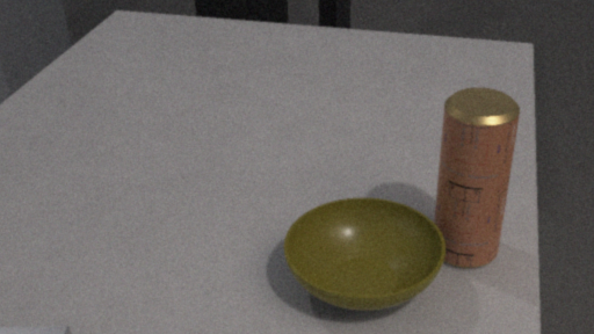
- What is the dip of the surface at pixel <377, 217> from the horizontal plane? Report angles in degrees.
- Approx. 57°.
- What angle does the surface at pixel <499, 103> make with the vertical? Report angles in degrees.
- Approx. 90°.
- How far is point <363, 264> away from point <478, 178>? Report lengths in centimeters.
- Approx. 11.7 centimeters.
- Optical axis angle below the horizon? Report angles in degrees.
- Approx. 32°.
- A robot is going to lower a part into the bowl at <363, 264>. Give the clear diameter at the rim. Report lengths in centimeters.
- Approx. 11.4 centimeters.
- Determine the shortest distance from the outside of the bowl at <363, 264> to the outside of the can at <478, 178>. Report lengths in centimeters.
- Approx. 0.5 centimeters.
